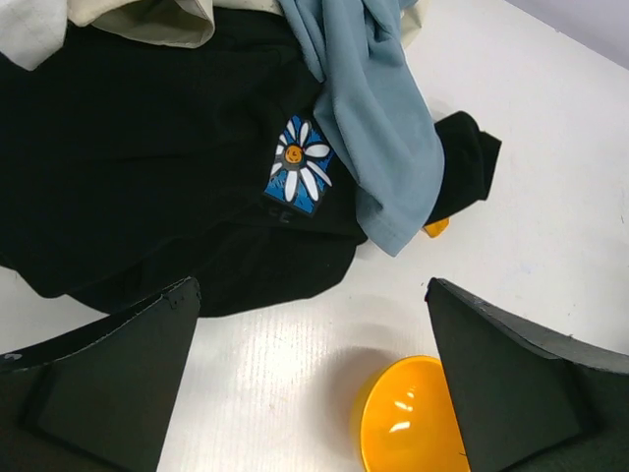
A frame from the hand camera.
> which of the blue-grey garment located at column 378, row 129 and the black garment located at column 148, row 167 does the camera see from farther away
The blue-grey garment, I'd say.
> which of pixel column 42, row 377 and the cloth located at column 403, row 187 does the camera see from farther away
The cloth located at column 403, row 187, I'd say.
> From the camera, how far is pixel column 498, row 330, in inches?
Pixel column 498, row 330 sits about 4 inches away.
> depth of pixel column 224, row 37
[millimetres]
It's about 221 millimetres away.
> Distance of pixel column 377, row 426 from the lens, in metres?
Depth: 0.32 metres.
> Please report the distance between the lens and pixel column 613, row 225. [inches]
Looks like 22 inches.
